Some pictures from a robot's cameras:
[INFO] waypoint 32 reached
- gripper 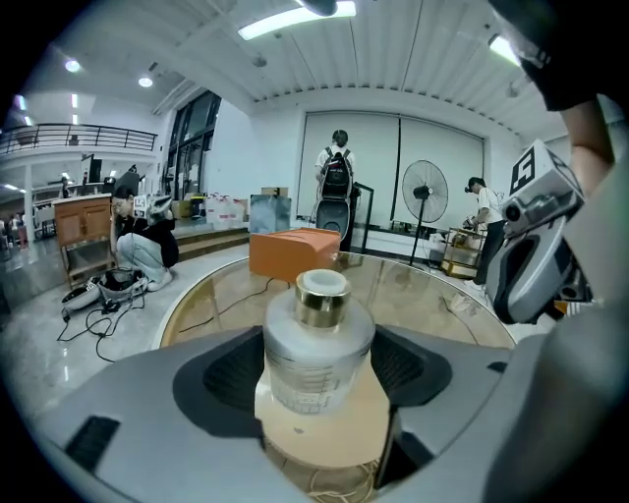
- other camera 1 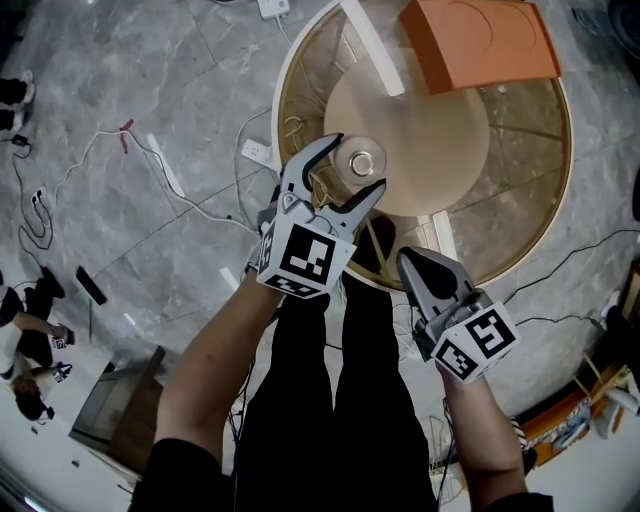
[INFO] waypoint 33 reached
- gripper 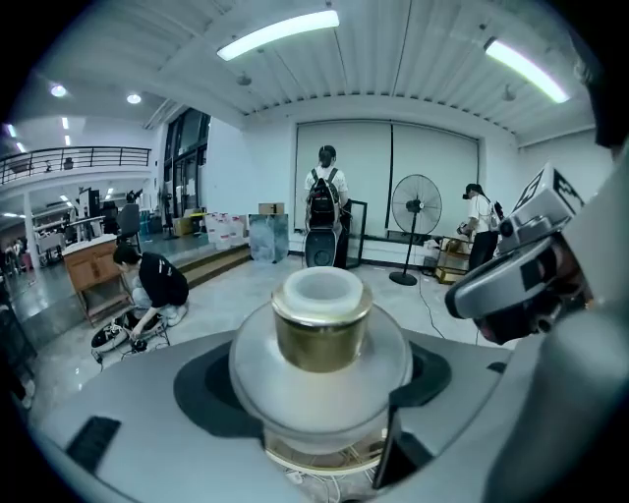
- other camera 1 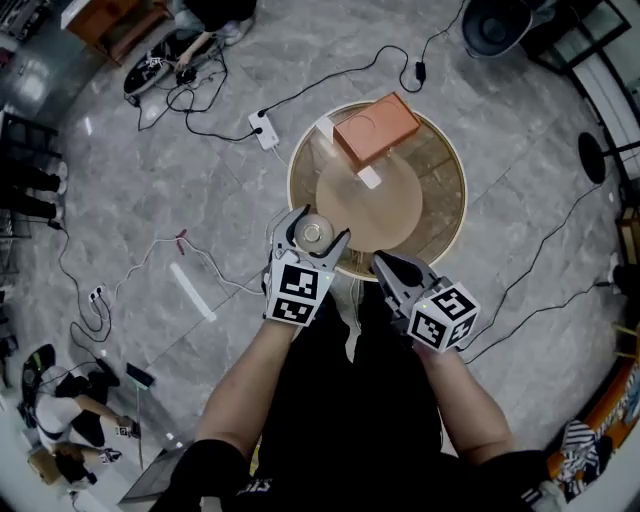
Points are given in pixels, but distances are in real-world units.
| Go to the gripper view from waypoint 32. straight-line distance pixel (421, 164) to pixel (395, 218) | 100 cm |
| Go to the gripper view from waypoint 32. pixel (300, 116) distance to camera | 217 cm |
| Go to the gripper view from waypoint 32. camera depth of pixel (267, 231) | 225 cm |
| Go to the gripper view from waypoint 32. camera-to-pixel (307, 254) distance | 24 cm |
